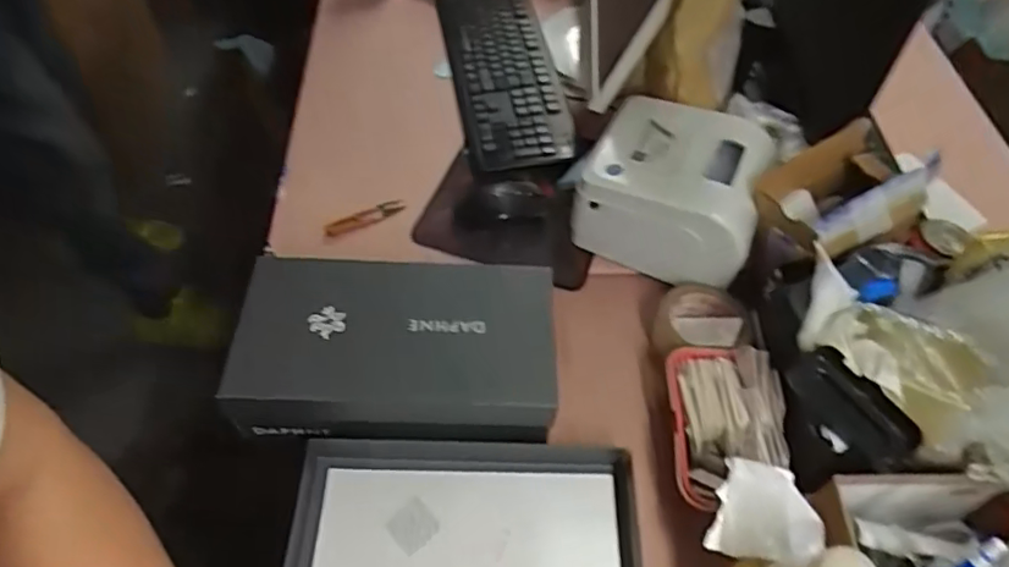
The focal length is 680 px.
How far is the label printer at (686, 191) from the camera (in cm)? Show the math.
Endpoints: (581, 164), (757, 213)
Real span ≈ 21.4 cm
Span in pixels = sqrt((757 - 581)^2 + (213 - 164)^2) = 183 px
Distance = focal length * real span / span in pixels = 680 * 21.4 / 183 = 79.5 cm
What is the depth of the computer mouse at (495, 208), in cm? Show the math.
Endpoints: (454, 210), (548, 196)
Real span ≈ 11.6 cm
Span in pixels = sqrt((548 - 454)^2 + (210 - 196)^2) = 95 px
Distance = focal length * real span / span in pixels = 680 * 11.6 / 95 = 83.0 cm
